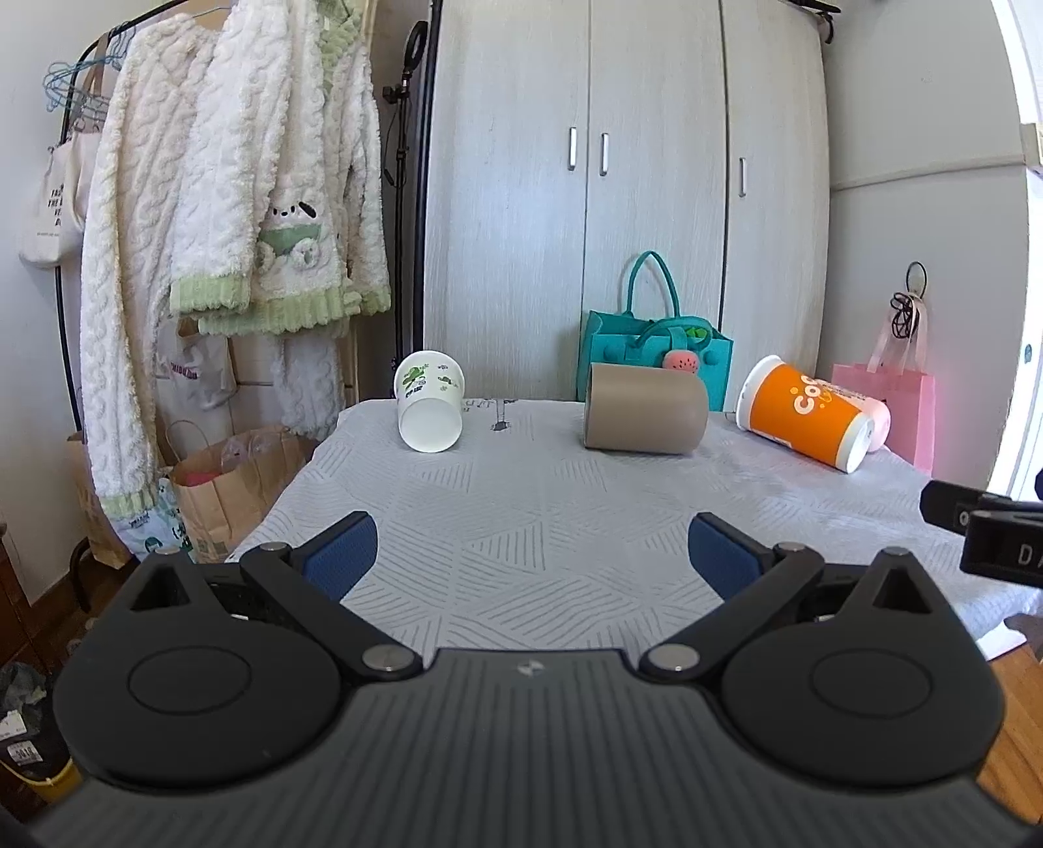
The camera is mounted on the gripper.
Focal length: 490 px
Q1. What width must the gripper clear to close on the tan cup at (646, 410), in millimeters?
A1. about 74 mm

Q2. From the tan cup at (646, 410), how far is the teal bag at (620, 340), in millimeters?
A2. about 501 mm

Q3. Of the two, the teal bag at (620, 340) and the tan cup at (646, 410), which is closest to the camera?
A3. the tan cup

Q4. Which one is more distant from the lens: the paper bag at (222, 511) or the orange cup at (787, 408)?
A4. the paper bag

